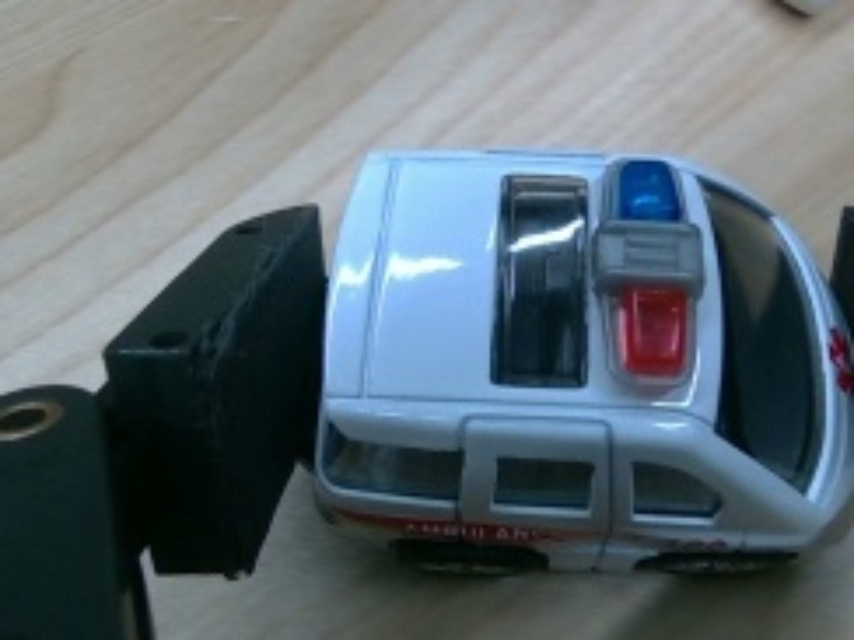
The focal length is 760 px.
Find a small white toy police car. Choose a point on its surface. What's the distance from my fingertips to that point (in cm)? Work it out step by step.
Where the fingertips would meet: at (566, 253), depth: about 10.8 cm
Small white toy police car: at (589, 400), depth: about 7.4 cm
Forward = object depth - fingertip depth = 7.4 - 10.8 = -3.4 cm
Right of the fingertips: about 0.1 cm
Down from the fingertips: about 1.6 cm
Straight-line distance = sqrt(forward^2 + right^2 + down^2) = sqrt((-3.4)^2 + 0.1^2 + 1.6^2) = 3.8 cm
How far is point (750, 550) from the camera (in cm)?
8.0
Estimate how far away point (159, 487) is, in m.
0.07
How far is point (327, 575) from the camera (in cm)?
9.7
